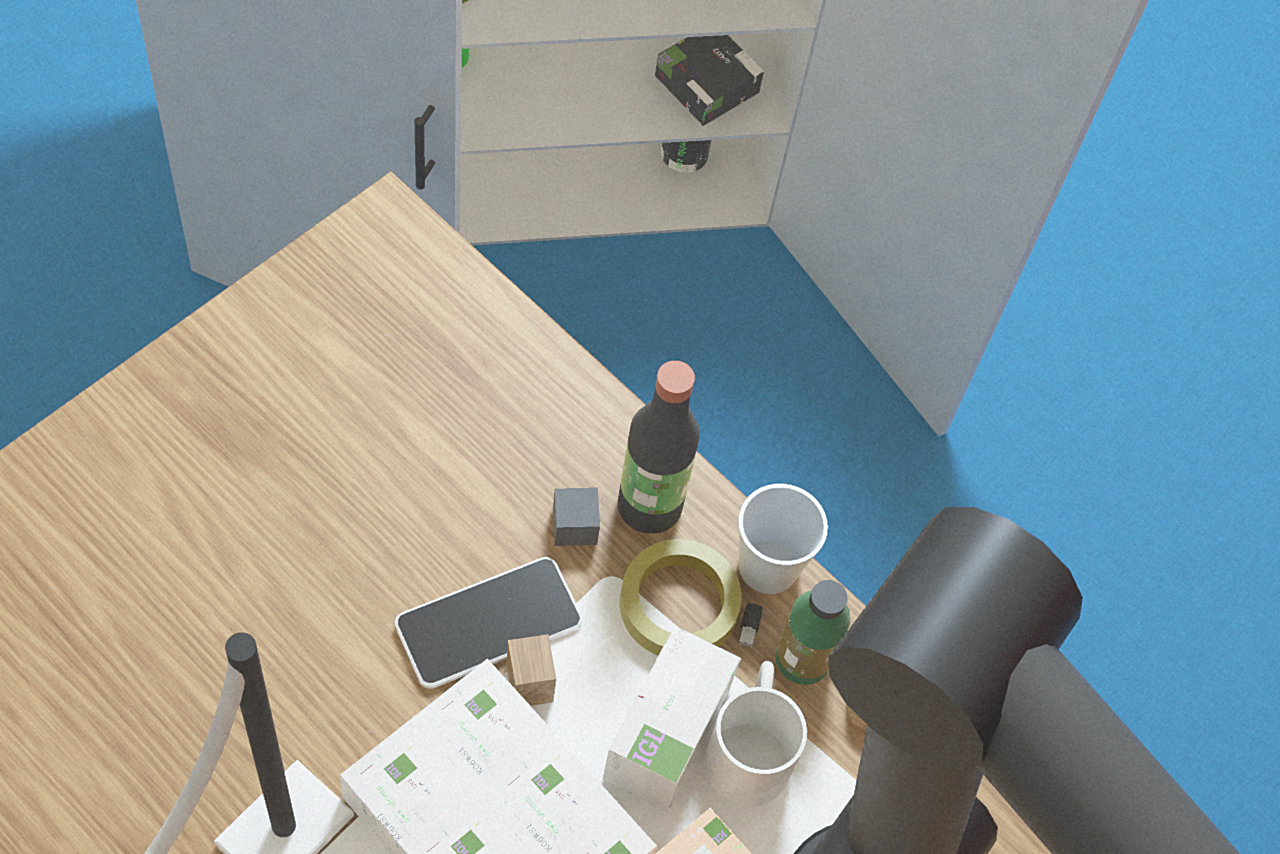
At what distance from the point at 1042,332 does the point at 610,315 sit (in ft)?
2.034

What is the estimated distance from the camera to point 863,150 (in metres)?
2.511

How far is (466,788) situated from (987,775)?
556mm

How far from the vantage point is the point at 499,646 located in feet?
5.549

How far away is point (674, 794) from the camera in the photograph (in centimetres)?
161.4

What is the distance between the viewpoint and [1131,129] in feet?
9.823

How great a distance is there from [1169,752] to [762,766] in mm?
1029

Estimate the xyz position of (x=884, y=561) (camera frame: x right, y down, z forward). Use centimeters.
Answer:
(32.5, 17.9, 260.4)

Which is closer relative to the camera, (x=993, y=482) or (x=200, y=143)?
(x=200, y=143)

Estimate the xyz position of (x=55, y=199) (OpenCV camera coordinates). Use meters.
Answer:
(-0.826, -0.322, 2.765)

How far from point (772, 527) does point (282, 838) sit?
0.504m

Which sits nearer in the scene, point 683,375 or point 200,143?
point 683,375

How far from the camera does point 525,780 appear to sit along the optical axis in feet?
5.193

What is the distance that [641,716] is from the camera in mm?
1602

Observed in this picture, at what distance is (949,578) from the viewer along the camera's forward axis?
113.1cm

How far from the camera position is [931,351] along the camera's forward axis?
2.605 m
